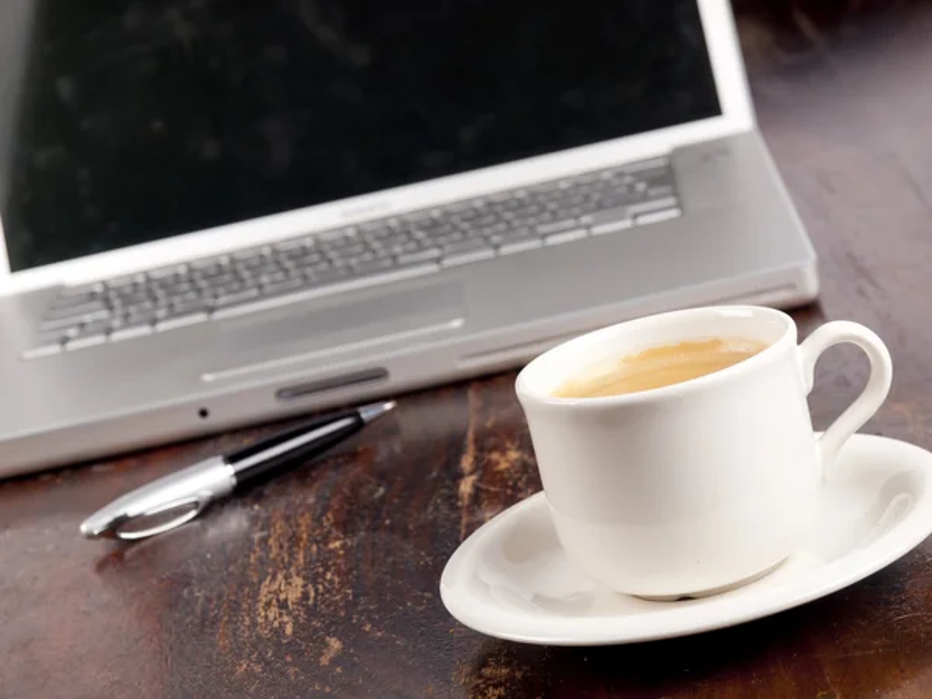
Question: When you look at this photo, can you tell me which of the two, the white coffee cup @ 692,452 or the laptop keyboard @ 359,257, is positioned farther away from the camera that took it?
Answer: The laptop keyboard.

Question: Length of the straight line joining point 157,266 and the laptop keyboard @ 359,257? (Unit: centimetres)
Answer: 10.7 centimetres.

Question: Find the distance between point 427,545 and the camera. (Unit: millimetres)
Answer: 656 millimetres.

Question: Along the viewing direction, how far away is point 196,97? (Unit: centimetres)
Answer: 93.4 centimetres.

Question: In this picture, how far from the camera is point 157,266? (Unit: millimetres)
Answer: 938 millimetres.

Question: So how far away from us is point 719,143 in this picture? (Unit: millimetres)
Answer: 910 millimetres.

